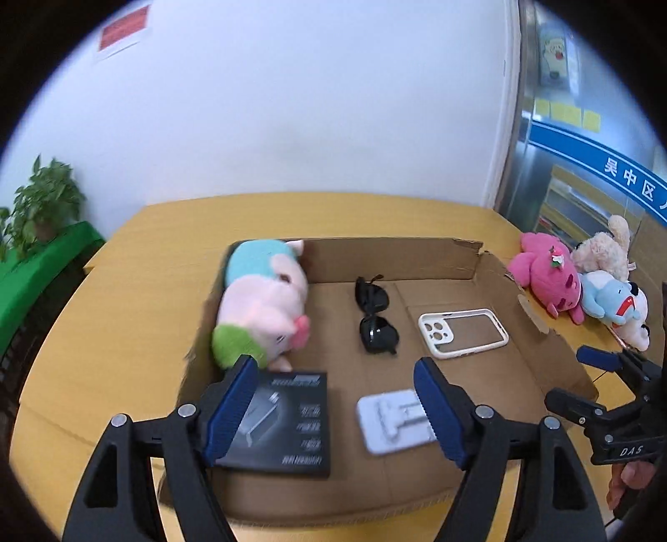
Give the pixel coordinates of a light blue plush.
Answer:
(617, 302)

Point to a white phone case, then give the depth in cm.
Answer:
(463, 332), 34.5 cm

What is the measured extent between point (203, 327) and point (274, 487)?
167 millimetres

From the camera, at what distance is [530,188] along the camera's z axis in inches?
28.53

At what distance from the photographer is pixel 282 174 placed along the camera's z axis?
747mm

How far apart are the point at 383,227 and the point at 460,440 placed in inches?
23.08

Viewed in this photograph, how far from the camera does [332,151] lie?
2.363 feet

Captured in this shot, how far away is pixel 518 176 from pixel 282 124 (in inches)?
35.46

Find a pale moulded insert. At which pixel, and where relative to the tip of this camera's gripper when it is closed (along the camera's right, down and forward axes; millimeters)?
(396, 421), offset (58, 90, 85)

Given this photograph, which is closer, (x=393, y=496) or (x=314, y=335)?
(x=393, y=496)

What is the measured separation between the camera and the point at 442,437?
0.244 ft

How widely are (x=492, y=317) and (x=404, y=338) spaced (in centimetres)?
17.2

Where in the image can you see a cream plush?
[605, 246]

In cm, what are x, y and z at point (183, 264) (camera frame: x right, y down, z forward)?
(-29.7, -5.0, 43.9)

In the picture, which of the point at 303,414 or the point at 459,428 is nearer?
the point at 459,428

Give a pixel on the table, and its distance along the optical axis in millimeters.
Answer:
[125, 317], 317 millimeters

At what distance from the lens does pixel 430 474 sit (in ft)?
0.629

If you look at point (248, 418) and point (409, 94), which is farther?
point (409, 94)

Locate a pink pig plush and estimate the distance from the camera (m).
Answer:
[267, 309], 0.234 m

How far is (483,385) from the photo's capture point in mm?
274

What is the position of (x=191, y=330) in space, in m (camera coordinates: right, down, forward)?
(-0.201, 0.057, 0.318)

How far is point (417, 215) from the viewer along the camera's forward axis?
2.279 feet

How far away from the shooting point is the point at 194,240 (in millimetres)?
512
